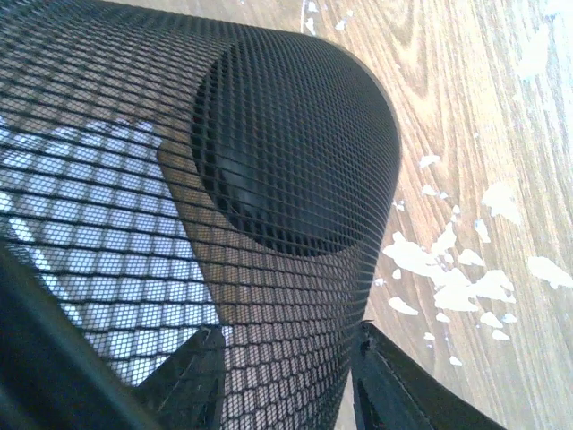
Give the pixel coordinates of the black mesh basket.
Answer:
[295, 170]

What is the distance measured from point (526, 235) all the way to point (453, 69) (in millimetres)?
131

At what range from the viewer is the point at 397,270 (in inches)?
12.36

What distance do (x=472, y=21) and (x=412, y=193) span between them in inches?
4.75

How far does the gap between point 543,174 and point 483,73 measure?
7.8cm

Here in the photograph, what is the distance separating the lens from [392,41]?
23.8 cm

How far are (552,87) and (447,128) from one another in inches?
2.44

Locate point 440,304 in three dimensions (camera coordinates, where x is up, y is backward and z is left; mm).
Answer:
(-76, -310, -137)

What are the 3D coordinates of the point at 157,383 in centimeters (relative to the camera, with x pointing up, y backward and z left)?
(-2.9, -6.2, 2.3)

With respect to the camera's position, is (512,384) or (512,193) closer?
(512,193)

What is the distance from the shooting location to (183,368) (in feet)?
0.221

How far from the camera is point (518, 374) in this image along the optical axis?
0.306 m

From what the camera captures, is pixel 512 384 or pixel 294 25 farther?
pixel 512 384

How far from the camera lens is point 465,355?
0.322 meters

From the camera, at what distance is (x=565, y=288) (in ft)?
0.850

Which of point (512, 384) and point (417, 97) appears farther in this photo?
point (512, 384)

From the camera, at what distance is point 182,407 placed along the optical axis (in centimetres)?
6.2

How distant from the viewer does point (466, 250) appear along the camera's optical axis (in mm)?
279
